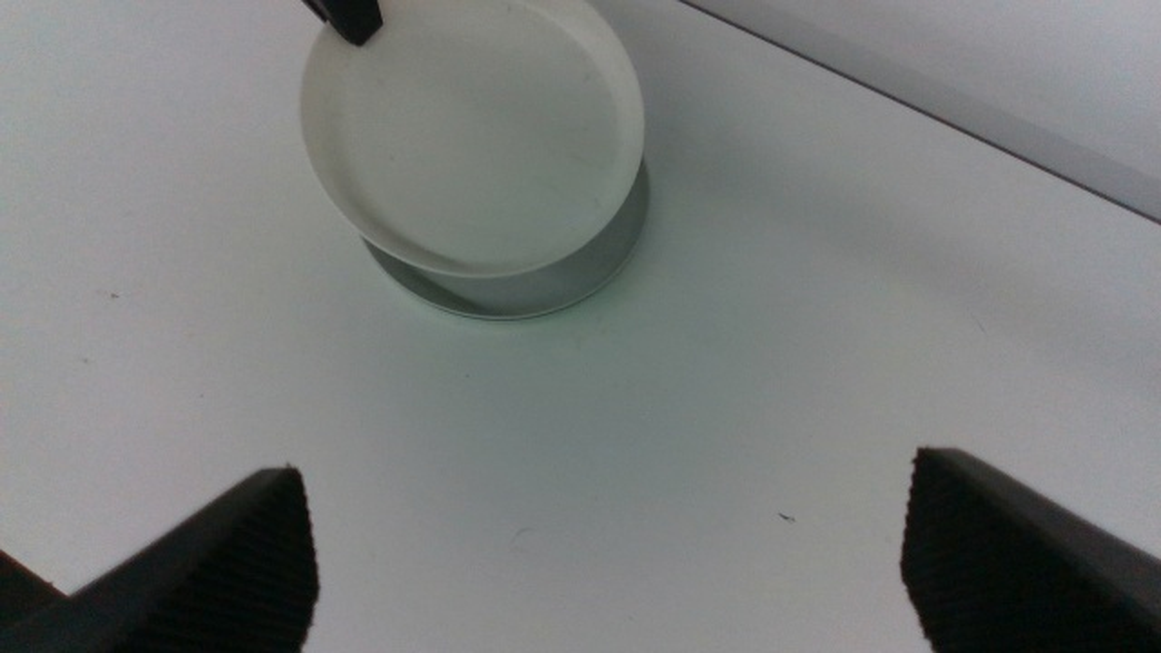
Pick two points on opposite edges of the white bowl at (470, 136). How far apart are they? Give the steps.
Real size: about 17.9 cm
Edge pixels: (305, 140), (641, 140)
Size in pixels = 641 - 305 = 336 px
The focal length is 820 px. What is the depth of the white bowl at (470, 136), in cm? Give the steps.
Depth = focal length * real size / size in pixels = 820 * 17.9 / 336 = 43.7 cm
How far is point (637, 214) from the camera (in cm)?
52.2
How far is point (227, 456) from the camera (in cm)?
45.1
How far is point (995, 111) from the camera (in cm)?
61.7
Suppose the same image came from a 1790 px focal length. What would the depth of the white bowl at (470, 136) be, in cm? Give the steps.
Depth = focal length * real size / size in pixels = 1790 * 17.9 / 336 = 95.4 cm
